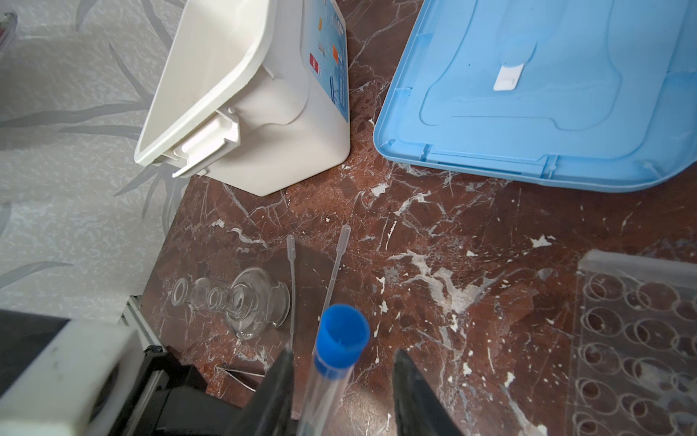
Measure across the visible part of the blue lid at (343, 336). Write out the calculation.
Physical size ≈ 1.6 cm
Opposite edges: (318, 331), (367, 342)
Size in the image = √((367 − 318)² + (342 − 331)²) = 50 px
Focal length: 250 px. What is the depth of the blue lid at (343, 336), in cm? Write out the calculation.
Depth = focal length × physical size ÷ size in the image = 250 × 1.6 ÷ 50 = 8.0 cm
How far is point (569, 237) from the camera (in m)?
0.185
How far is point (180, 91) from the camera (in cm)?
35.6
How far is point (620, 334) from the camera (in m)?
0.155
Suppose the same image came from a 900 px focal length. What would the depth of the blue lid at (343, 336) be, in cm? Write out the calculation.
Depth = focal length × physical size ÷ size in the image = 900 × 1.6 ÷ 50 = 28.8 cm
